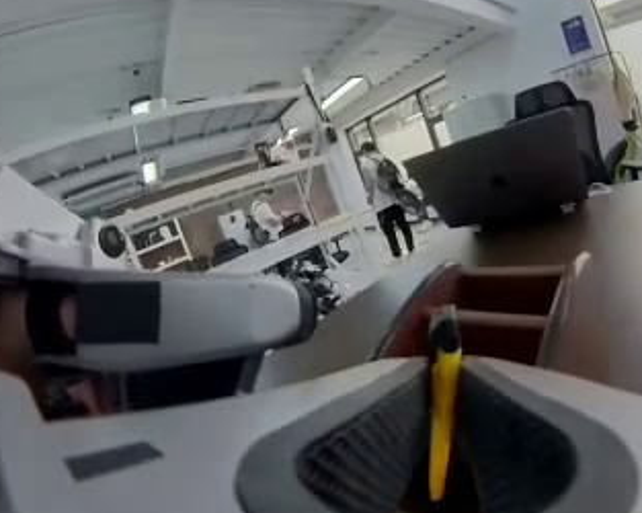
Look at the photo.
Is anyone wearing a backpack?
Yes, someone is.
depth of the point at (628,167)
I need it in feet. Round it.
3 ft.
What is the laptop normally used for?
It is normally used for computing tasks such as writing, browsing and programming.
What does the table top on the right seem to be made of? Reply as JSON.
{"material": "wood"}
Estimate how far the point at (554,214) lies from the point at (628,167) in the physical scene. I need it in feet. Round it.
3 ft.
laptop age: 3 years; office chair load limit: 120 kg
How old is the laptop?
3 years
